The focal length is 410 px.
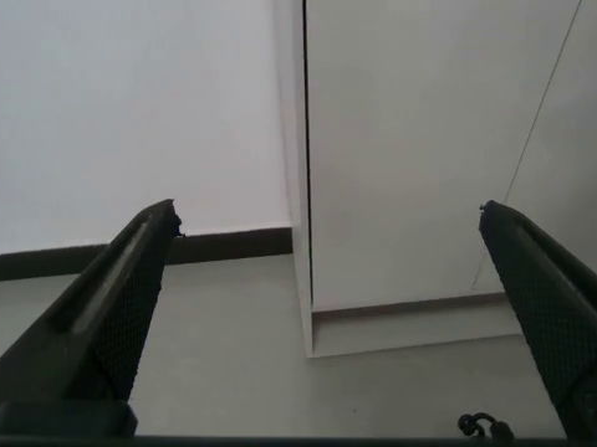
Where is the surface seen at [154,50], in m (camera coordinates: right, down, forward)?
(-0.188, -0.228, 0.534)

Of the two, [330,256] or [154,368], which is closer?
[330,256]

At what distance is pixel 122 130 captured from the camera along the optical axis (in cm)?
59.1

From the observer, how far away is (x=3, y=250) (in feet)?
2.255

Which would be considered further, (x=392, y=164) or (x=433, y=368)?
(x=433, y=368)

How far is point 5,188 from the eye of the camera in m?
0.623

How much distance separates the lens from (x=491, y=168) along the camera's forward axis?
1.363ft

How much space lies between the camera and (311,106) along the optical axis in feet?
1.152

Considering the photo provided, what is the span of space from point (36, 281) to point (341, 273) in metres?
0.569

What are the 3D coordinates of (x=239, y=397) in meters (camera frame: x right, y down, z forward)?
(-0.085, 0.250, 0.579)

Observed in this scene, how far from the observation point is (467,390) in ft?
1.927

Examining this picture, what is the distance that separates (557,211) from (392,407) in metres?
0.337

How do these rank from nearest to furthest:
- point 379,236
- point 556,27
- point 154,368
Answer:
1. point 556,27
2. point 379,236
3. point 154,368

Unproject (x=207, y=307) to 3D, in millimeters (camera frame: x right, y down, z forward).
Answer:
(-154, 141, 685)

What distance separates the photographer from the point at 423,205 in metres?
0.440

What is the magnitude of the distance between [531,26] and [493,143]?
4.15 inches

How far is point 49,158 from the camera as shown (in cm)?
60.3

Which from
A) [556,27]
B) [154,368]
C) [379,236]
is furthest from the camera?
[154,368]

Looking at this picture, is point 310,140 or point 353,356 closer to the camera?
point 310,140

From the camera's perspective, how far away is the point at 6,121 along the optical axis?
0.566m

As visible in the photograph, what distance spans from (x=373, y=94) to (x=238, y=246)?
0.445 m

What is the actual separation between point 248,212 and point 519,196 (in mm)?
418

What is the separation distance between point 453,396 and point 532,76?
1.450ft
